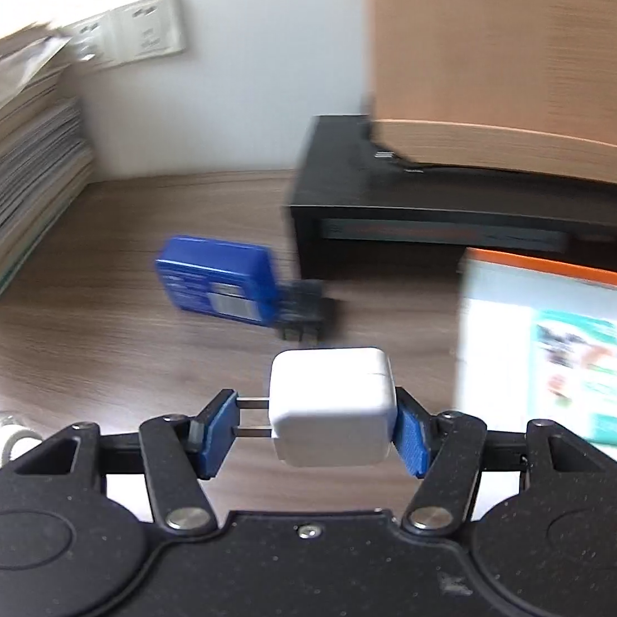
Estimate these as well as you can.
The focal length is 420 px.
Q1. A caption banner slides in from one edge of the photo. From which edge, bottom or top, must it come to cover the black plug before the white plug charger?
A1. top

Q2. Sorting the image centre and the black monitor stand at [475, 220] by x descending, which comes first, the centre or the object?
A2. the object

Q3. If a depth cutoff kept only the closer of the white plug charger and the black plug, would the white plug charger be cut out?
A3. no

